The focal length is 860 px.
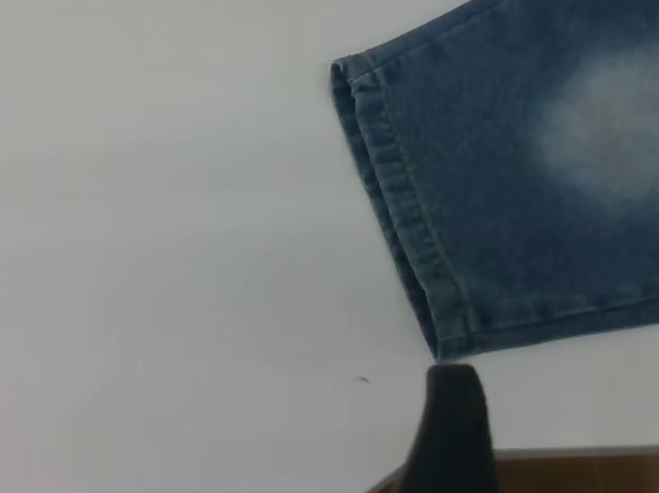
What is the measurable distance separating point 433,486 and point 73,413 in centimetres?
33.7

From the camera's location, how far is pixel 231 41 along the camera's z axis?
1.513ft

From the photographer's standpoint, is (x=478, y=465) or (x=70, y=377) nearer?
(x=478, y=465)

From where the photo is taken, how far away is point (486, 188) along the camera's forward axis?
0.43 m

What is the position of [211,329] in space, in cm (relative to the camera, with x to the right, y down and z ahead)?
(-5.6, 4.0, 41.5)

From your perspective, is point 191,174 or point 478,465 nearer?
point 478,465

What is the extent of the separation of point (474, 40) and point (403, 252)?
125 mm

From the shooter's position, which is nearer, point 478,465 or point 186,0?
point 478,465

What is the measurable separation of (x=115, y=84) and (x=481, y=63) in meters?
0.19

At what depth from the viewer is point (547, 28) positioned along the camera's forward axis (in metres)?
0.46

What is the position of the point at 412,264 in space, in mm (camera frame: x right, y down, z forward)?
(40, 9, 418)

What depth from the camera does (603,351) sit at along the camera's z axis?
0.41 metres

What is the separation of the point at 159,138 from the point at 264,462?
17.3 centimetres

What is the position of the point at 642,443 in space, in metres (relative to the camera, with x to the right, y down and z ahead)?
(0.142, 0.089, 0.388)

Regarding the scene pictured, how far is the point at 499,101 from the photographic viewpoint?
17.56 inches

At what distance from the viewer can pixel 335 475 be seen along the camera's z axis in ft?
1.26

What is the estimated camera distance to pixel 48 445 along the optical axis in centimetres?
39.6

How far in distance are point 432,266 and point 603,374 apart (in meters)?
0.10

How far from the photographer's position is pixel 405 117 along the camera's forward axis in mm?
443

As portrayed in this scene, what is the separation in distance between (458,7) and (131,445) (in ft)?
0.91

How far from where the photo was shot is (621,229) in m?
0.43
